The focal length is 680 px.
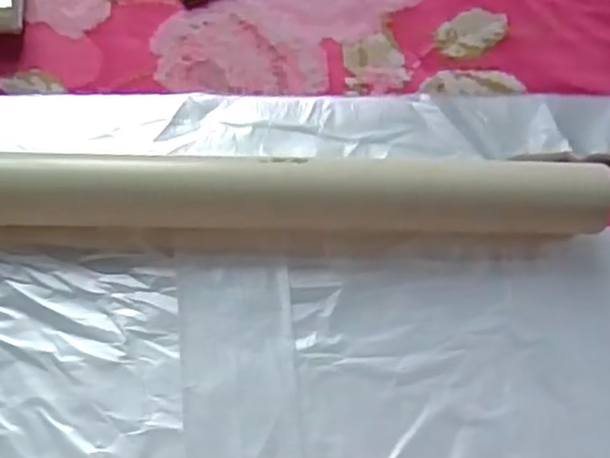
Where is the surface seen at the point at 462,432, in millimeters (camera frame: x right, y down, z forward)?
(83, 109, 365)

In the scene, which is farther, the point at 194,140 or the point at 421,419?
the point at 194,140

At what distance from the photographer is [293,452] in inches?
13.61

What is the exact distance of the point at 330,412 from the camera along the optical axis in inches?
14.12

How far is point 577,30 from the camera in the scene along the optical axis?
49.0 cm

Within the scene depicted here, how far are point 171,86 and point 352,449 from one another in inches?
9.68

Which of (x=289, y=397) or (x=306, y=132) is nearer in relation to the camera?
(x=289, y=397)

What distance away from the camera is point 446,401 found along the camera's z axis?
1.219ft

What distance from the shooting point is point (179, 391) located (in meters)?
0.348

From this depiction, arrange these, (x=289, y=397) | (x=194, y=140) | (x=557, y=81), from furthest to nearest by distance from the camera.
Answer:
1. (x=557, y=81)
2. (x=194, y=140)
3. (x=289, y=397)

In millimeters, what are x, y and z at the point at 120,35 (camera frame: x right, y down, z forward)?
(-119, -121, 447)

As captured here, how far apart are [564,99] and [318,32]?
0.159m

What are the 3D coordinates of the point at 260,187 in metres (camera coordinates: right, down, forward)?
(-0.025, -0.021, 0.378)

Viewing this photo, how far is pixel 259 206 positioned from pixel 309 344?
0.081 m

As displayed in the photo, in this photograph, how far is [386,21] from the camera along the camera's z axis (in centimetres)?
48.1

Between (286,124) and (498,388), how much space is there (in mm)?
196

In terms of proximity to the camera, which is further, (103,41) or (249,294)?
(103,41)

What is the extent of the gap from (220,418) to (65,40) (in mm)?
260

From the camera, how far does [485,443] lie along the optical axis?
14.36 inches

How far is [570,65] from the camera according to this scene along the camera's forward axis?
47.8 cm

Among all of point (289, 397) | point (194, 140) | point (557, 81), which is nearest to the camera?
point (289, 397)

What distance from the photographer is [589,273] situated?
40.9 centimetres

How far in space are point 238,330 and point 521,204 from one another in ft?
0.569
